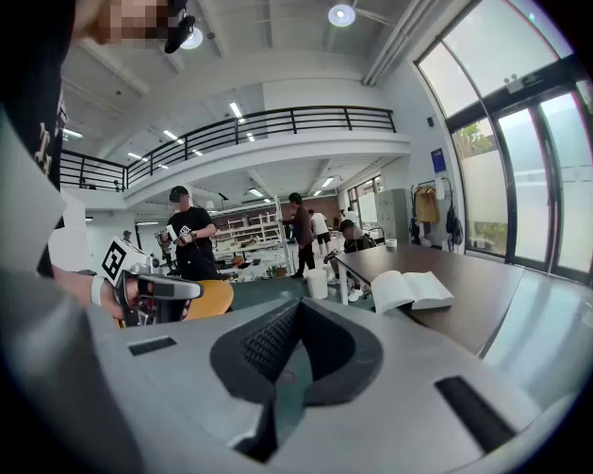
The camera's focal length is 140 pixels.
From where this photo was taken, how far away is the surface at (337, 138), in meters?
It's about 2.460 m away.
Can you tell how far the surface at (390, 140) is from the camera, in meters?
About 2.515 m.
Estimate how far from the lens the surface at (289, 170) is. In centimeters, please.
It's about 397.6 cm away.
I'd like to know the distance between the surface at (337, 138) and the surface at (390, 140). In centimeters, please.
Approximately 136.1 cm.
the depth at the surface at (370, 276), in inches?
Around 31.8 in.
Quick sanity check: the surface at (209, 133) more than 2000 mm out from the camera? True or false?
True.
